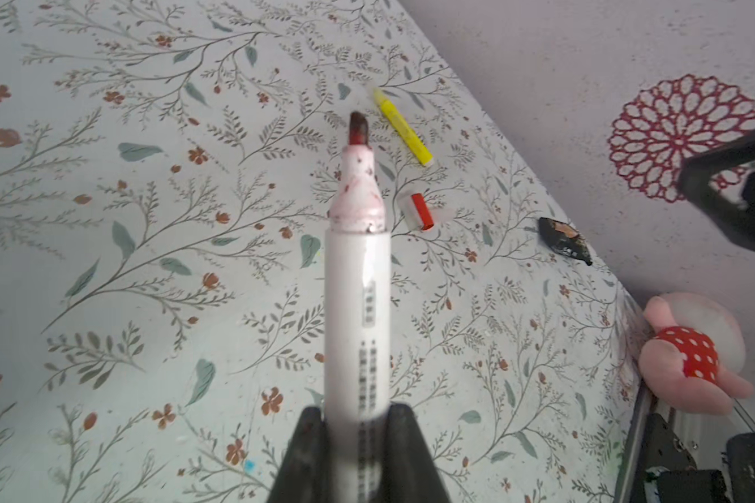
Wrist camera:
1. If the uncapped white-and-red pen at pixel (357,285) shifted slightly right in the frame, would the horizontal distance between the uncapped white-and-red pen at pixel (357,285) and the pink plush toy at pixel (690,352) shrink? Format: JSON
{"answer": "yes"}
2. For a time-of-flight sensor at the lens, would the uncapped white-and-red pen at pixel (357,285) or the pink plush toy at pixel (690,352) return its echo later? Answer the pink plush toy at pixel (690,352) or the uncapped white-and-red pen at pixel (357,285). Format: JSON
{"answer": "the pink plush toy"}
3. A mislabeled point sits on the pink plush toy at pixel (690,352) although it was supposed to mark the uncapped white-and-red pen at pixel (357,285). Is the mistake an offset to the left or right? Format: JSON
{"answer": "right"}
